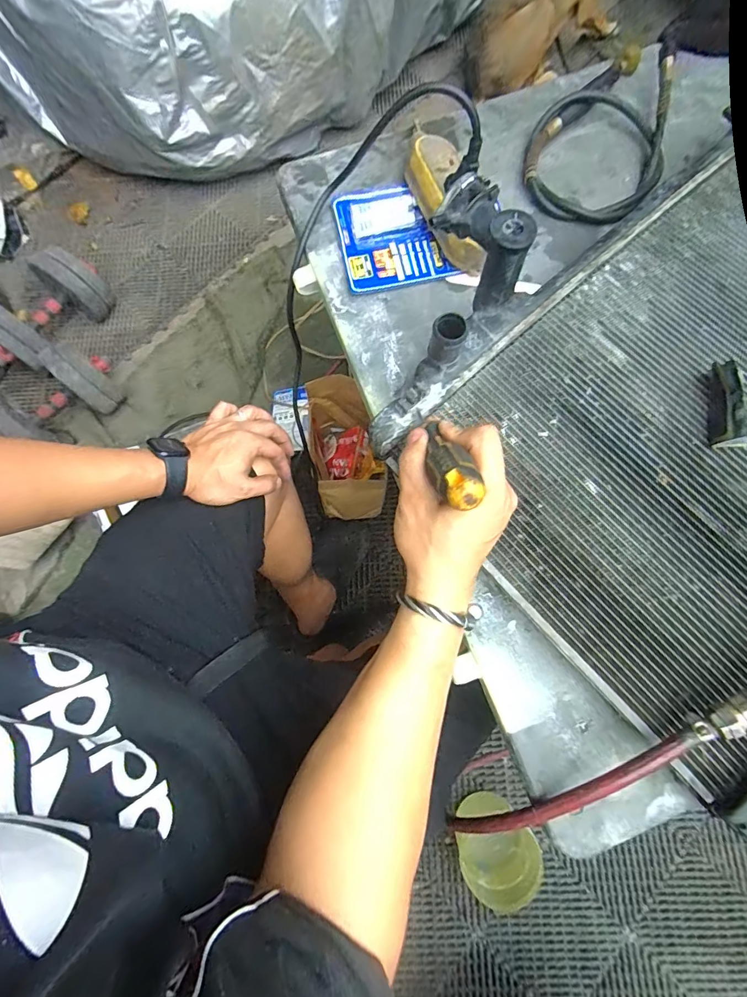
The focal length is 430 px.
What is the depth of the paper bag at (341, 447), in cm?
94.5
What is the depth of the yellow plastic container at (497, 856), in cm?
81.7
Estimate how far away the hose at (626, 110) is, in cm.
51.3
